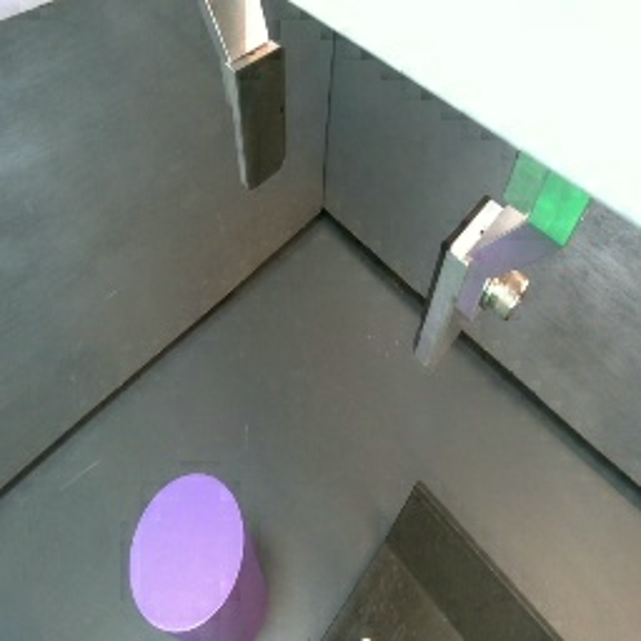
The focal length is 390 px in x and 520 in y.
Input: Which has the larger depth value, the point at [231, 143] or the point at [619, 93]? Answer in a sentence.
Output: Of the pair the point at [231, 143] and the point at [619, 93], the one farther out is the point at [231, 143].
Input: Of the two, the point at [404, 304] and the point at [73, 179], which is closest to the camera? Answer in a sentence.
Output: Between the point at [404, 304] and the point at [73, 179], the lens is nearest to the point at [73, 179].
Input: Does the point at [76, 101] lie beyond 50 cm of the camera?
Output: No
Input: What's the camera's distance to the point at [336, 617] (cm)? Answer in a sentence.
Output: From the lens, the point at [336, 617] is about 24.1 cm away.
Input: The point at [574, 494] closer than 17 cm to the lens?
Output: No
Input: How far do you reckon the point at [73, 179] is from the point at [336, 617] (cm)? Answer in a sentence.
Output: The real-world distance between the point at [73, 179] and the point at [336, 617] is approximately 29.8 cm.
Input: Tell me how far it is between the point at [76, 101] and the point at [231, 143]. (in cm) Answer in a sentence.
Output: From the point at [76, 101] to the point at [231, 143] it is 12.2 cm.
Input: Distance, the point at [574, 494] to the point at [404, 304] (cm)? Answer in a sentence.
Output: The point at [574, 494] and the point at [404, 304] sit about 17.1 cm from each other.
